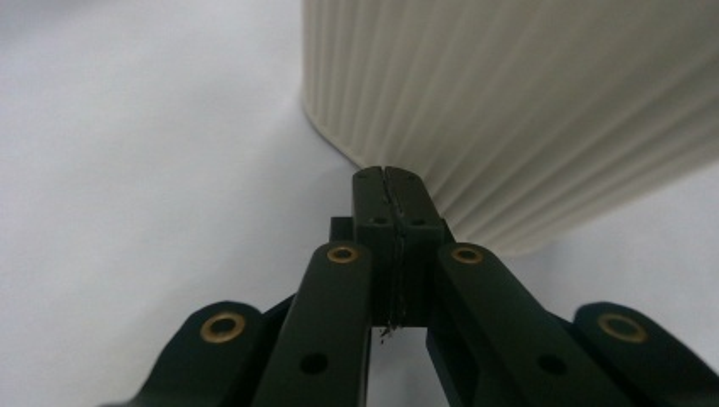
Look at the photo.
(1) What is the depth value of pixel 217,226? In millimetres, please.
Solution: 108
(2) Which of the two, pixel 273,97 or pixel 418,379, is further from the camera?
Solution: pixel 273,97
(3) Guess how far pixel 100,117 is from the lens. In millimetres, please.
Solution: 116
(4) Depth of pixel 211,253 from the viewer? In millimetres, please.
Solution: 105
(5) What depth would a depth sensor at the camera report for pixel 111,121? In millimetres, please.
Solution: 116
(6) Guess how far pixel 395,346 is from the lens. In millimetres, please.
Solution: 101
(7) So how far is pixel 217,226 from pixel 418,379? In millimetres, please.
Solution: 71
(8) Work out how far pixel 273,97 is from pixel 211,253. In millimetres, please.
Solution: 57
